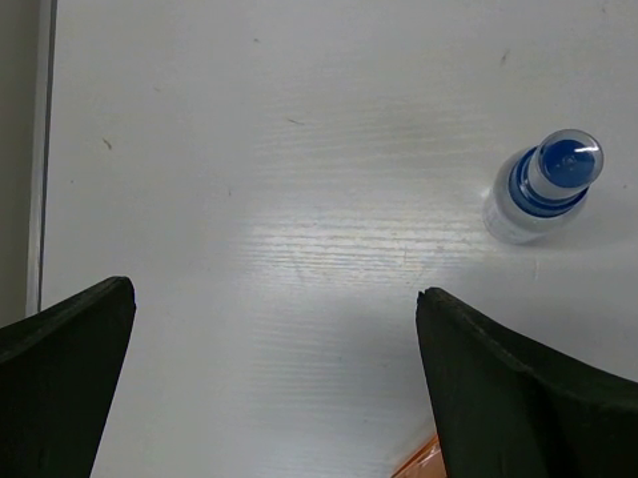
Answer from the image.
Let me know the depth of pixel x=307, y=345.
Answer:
28.8 centimeters.
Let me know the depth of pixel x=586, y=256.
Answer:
25.7 centimeters.
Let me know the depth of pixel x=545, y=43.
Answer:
26.9 centimeters.
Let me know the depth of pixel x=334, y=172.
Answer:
29.1 centimeters.
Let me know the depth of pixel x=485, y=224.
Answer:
26.8 centimeters.
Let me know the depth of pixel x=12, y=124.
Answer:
36.0 centimeters.
